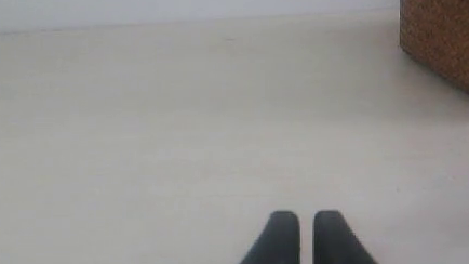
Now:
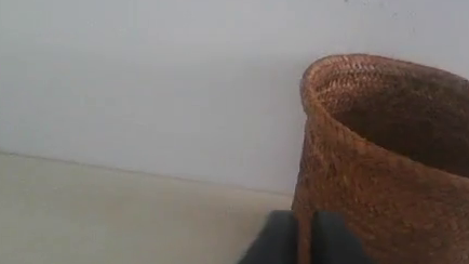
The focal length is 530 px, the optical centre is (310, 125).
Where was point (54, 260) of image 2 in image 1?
[174, 85]
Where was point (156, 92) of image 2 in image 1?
out of view
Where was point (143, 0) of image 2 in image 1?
out of view
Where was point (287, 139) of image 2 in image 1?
out of view
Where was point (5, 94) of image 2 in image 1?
out of view
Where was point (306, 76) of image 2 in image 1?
out of view
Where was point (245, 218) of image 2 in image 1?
[352, 29]
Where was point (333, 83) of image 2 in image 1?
out of view
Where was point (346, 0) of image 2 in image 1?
out of view
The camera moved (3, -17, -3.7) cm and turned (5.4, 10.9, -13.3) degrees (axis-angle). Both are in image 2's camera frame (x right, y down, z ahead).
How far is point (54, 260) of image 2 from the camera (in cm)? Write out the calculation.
In image 1: (174, 85)
Lens distortion: small
Without the rotation = (174, 85) rotated by (-5.4, -10.9, 13.3) degrees = (70, 89)
Disparity in y = 89 - 260 = -171 px
Pixels from centre = 89 - 125 = -36 px
Depth = (focal length * move down - pixels from centre * move ahead) / disparity = (530 * (-17) - (-36) * (-3.7)) / (-171) = (-9010 - 133.2) / (-171) = -9143.2 / (-171) = 53.5 cm
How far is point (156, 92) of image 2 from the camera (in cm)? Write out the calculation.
In image 1: out of view, so can't triangulate
Depth by eye ≈ 63.2 cm
